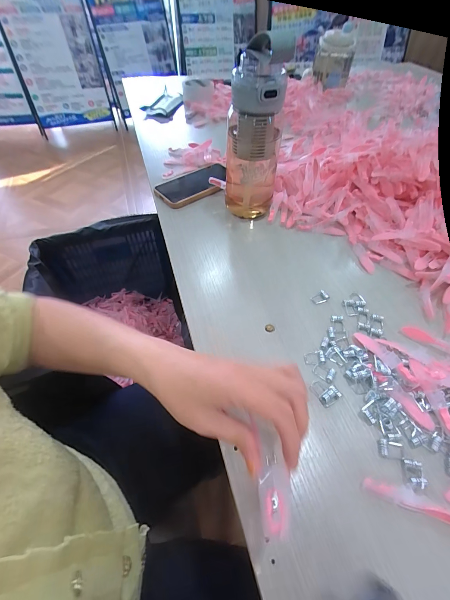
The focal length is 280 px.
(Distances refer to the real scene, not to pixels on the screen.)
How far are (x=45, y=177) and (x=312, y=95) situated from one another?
183.9 cm

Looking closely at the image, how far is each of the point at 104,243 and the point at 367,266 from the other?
3.095ft

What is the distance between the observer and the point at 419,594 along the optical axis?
0.20 m

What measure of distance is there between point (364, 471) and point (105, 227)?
1.03 metres

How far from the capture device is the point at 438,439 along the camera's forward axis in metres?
0.26

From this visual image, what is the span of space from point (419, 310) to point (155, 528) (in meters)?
0.52

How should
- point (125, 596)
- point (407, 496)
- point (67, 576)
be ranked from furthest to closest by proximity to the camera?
point (125, 596)
point (407, 496)
point (67, 576)

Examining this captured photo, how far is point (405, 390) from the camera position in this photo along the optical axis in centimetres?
28.6

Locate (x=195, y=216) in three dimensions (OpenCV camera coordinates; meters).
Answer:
(-0.051, -0.146, 0.486)

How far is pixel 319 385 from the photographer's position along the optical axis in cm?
29.8

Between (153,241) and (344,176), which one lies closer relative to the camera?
(344,176)

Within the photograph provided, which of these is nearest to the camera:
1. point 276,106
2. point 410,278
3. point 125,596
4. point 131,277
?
point 125,596

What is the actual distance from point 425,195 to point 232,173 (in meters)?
0.30

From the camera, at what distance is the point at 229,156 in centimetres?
45.3

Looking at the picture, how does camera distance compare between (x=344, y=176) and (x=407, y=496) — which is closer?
(x=407, y=496)

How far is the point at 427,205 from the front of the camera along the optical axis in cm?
42.4

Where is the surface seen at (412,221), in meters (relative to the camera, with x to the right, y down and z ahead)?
(0.275, -0.115, 0.410)

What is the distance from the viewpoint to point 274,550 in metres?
0.22

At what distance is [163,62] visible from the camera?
6.517ft

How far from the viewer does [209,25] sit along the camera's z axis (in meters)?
1.31

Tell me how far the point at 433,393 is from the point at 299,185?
0.37 metres

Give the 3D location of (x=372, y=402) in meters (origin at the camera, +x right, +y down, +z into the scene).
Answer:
(0.149, 0.103, 0.281)
